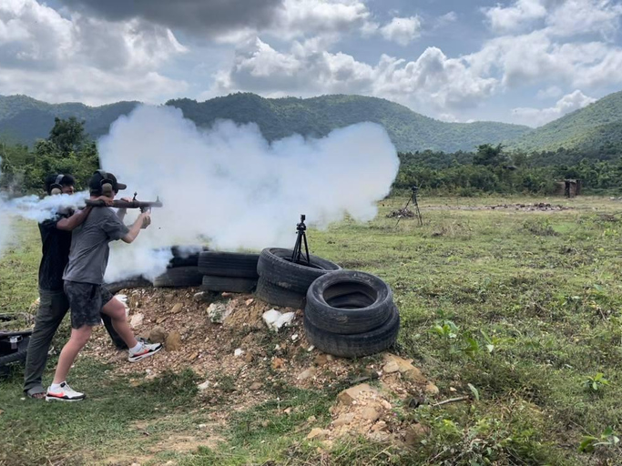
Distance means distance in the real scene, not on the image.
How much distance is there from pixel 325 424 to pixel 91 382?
267 centimetres

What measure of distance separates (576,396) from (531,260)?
21.9 feet

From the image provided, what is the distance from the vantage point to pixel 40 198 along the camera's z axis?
5170mm

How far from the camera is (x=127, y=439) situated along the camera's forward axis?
369cm

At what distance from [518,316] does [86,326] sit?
17.9 ft

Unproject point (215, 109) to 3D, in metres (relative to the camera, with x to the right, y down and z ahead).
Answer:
(-6.26, -8.07, 31.44)

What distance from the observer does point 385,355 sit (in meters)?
4.69

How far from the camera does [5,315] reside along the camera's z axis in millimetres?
6330

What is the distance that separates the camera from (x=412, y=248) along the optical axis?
12.5 m

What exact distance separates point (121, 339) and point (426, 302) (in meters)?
4.29

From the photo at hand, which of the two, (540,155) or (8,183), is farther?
(540,155)

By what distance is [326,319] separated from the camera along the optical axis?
15.4ft

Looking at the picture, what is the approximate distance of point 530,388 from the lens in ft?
13.9

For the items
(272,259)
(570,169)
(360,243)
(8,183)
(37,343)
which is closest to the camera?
(37,343)

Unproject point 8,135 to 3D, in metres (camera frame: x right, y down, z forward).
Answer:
(-22.58, -7.31, 35.50)

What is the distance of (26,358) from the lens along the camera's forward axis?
4542 millimetres

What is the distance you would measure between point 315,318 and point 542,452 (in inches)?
89.3

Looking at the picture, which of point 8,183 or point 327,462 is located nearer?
point 327,462

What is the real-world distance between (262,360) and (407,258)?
6.55 metres

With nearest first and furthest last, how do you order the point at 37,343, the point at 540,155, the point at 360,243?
1. the point at 37,343
2. the point at 360,243
3. the point at 540,155

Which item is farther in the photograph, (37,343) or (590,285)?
(590,285)

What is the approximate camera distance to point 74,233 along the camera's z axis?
4.51 m

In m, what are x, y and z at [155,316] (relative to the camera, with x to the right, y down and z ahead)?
(-2.03, 1.09, 6.25)
